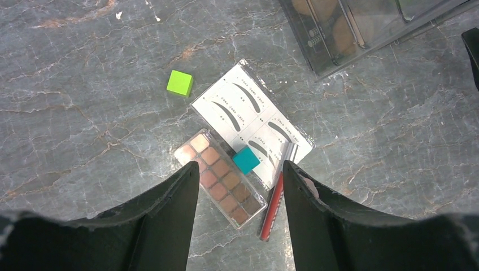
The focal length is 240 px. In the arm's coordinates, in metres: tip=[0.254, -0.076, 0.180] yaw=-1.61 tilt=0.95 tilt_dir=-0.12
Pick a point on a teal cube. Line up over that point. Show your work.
Teal cube: pixel (245, 161)
Where the gripper would land: (227, 158)
Offset right in the image ~ 0.021 m
Offset up in the image ~ -0.003 m
Image right, in the arm's axes = (cos(yaw), sin(yaw)) = (cos(-1.61), sin(-1.61)) = (-0.039, -0.999)
Image up, in the arm's axes = (-sin(yaw), cos(yaw)) = (0.999, -0.039)
Move = offset right * image right + offset up * image up = 0.021 * (-0.039, -0.999) + (-0.003) * (0.999, -0.039) = (-0.004, -0.021) m
New position = tip + move = (0.254, -0.076) + (-0.004, -0.021) = (0.250, -0.097) m
Distance to move = sqrt((-0.004)**2 + (-0.021)**2) = 0.021 m
Lined up before moving (within 0.02 m)? 0.021 >= 0.02, so no
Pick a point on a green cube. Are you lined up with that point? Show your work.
Green cube: pixel (180, 83)
Where the gripper would land: (227, 158)
Offset right in the image ~ -0.057 m
Offset up in the image ~ 0.090 m
Image right, in the arm's axes = (cos(yaw), sin(yaw)) = (cos(-1.61), sin(-1.61)) = (-0.039, -0.999)
Image up, in the arm's axes = (-sin(yaw), cos(yaw)) = (0.999, -0.039)
Move = offset right * image right + offset up * image up = -0.057 * (-0.039, -0.999) + 0.090 * (0.999, -0.039) = (0.092, 0.053) m
New position = tip + move = (0.254, -0.076) + (0.092, 0.053) = (0.346, -0.023) m
Distance to move = sqrt(0.092**2 + 0.053**2) = 0.106 m
Lined up (within 0.02 m)? 0.106 >= 0.02, so no
